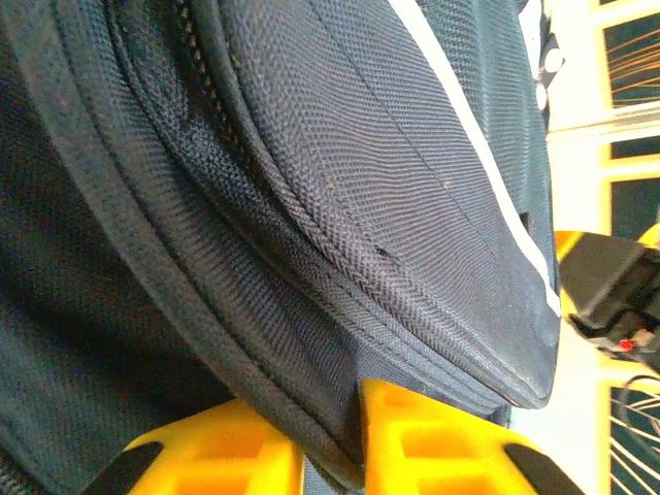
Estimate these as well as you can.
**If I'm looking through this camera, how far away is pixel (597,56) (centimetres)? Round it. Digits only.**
60

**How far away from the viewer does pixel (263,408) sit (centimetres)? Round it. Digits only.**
7

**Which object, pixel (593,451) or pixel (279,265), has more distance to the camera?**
pixel (593,451)

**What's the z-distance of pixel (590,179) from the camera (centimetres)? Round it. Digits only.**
74

